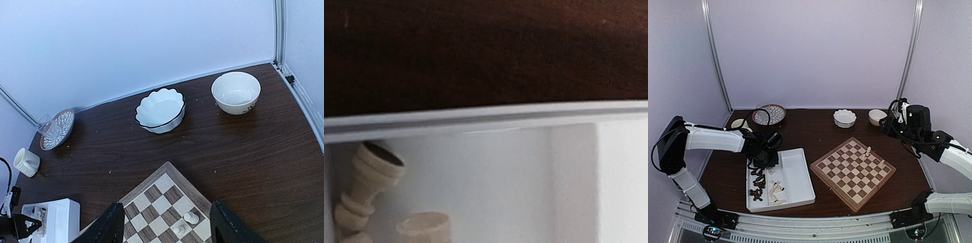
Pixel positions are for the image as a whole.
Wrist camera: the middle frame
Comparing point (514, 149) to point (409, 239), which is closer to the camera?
point (409, 239)

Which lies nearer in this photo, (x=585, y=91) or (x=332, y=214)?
(x=332, y=214)

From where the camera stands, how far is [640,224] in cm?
13.3

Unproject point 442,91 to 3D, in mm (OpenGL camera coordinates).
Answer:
(-15, 10, -119)

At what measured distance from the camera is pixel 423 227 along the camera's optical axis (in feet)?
0.242

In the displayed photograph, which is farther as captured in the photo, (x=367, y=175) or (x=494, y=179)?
(x=494, y=179)

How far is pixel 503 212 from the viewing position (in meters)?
0.119

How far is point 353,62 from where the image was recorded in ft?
0.368

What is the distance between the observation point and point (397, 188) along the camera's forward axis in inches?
4.33

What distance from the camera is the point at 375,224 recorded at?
0.352 ft

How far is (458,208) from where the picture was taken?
115mm

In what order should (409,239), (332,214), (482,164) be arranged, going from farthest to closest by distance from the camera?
(482,164), (332,214), (409,239)

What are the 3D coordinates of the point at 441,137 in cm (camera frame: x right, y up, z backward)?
(-1.5, -0.5, -11.3)

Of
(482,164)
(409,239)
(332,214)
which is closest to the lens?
(409,239)

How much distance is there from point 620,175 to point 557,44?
0.056 meters

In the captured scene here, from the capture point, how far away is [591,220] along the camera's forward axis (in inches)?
5.00

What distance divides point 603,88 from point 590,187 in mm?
39

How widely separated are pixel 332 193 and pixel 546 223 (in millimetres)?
75

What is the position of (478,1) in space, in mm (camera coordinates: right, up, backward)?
(-2, 44, -123)

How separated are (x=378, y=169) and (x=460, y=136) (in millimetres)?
30

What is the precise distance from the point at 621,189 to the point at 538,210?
1.46 inches

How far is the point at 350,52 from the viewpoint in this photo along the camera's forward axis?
112 mm

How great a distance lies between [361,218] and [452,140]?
0.039 m
